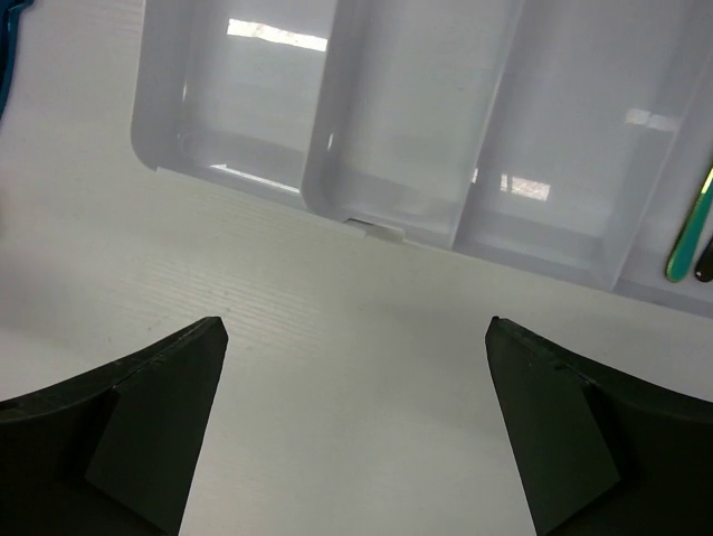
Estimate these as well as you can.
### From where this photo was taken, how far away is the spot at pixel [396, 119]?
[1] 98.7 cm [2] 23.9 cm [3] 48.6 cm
2

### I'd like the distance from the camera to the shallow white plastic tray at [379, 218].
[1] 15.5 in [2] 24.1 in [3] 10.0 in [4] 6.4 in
3

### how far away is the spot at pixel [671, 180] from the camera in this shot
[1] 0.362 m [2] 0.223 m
2

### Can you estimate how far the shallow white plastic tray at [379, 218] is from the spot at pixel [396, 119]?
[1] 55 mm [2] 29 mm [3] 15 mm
1

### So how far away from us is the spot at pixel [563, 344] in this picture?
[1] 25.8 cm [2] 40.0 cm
1

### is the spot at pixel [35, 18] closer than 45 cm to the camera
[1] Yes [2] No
1

